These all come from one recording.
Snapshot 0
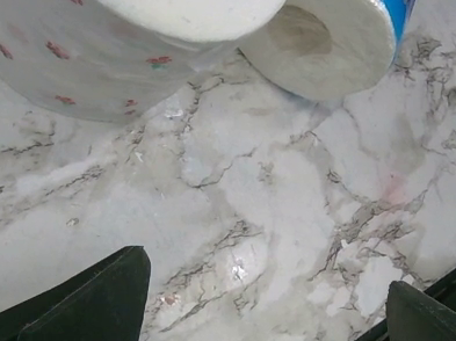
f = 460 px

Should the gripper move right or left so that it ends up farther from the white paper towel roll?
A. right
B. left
A.
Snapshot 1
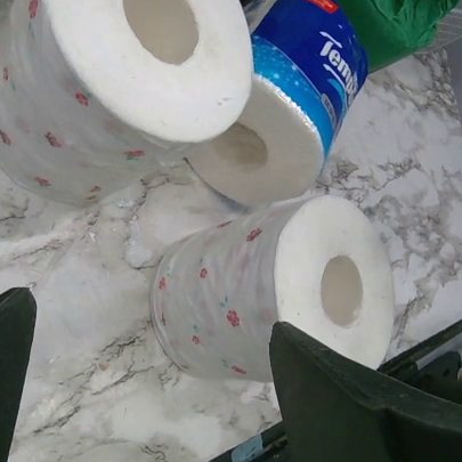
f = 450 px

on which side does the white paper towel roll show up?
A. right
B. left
B.
